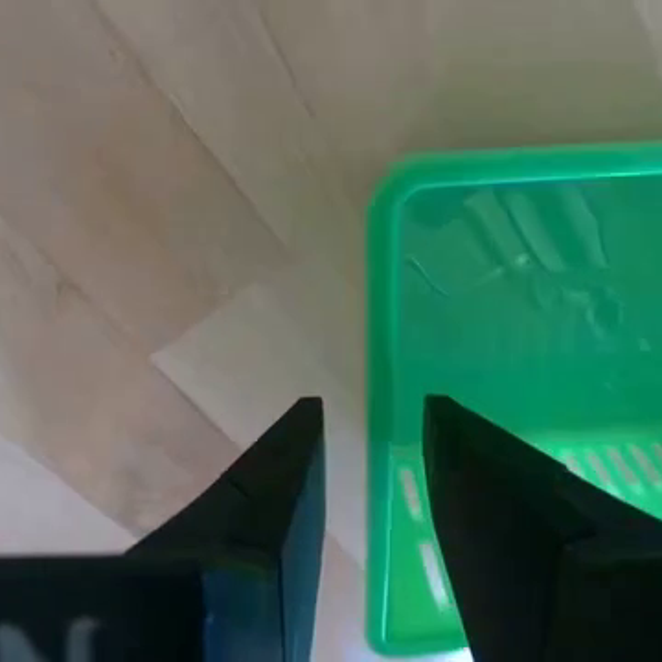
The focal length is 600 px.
| the green basket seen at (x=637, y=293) horizontal offset from tool tip | 0.077 meters to the right |
| forward fingertip travel left to the green basket | 0.056 meters |
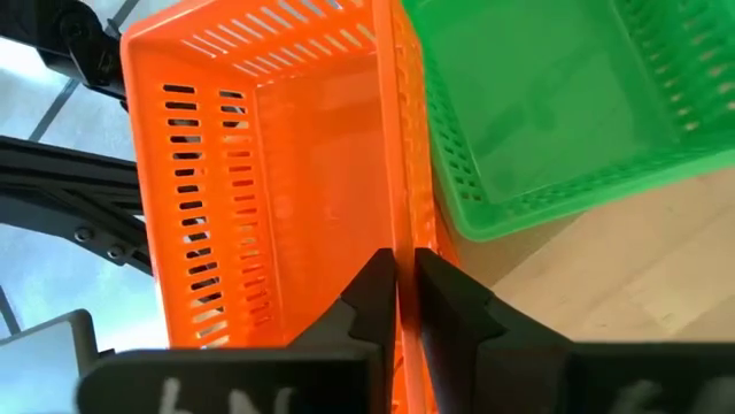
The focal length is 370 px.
| the basket seen at (x=273, y=85) horizontal offset from tool tip | 0.060 meters to the left |
| forward fingertip travel left to the basket seen at (x=273, y=85) | 0.110 meters |
